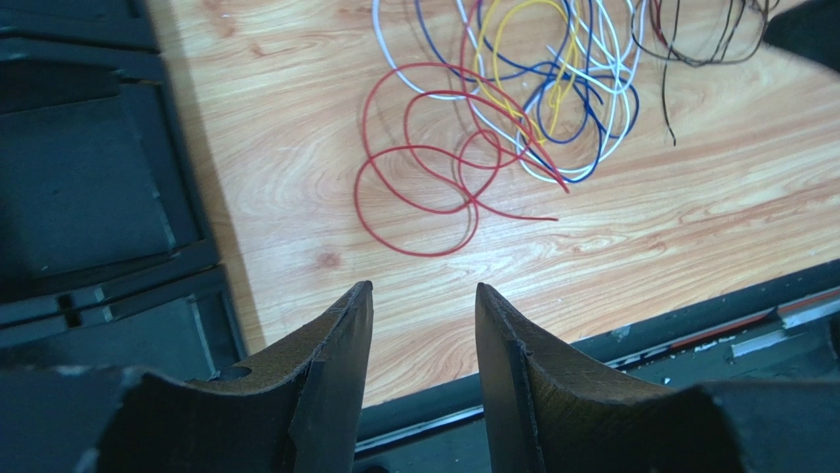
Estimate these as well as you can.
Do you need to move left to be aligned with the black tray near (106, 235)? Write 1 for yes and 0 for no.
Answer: 1
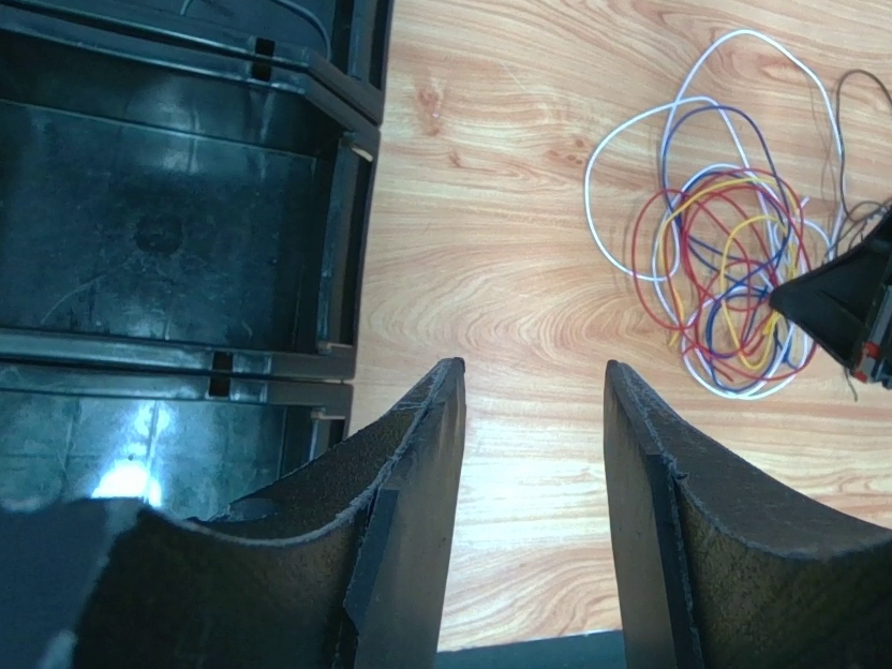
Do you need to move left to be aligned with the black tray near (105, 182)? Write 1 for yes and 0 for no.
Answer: 1
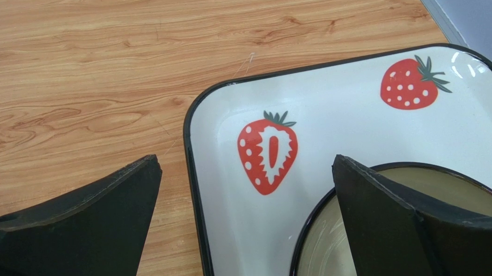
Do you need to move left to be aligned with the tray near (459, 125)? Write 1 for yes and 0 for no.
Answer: 0
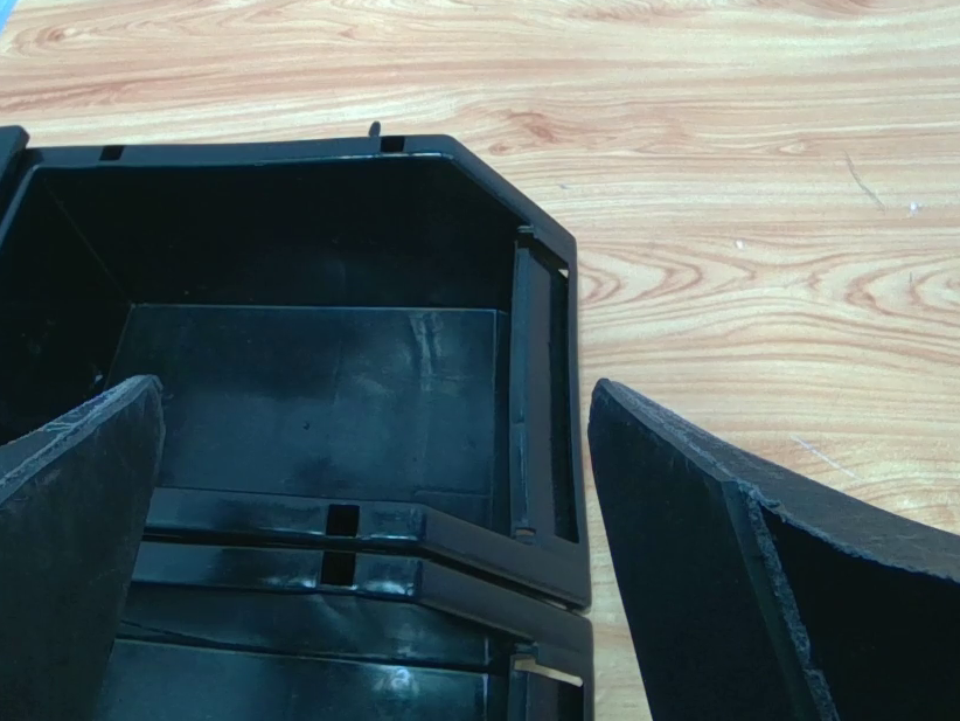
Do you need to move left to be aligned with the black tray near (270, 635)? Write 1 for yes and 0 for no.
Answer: 1
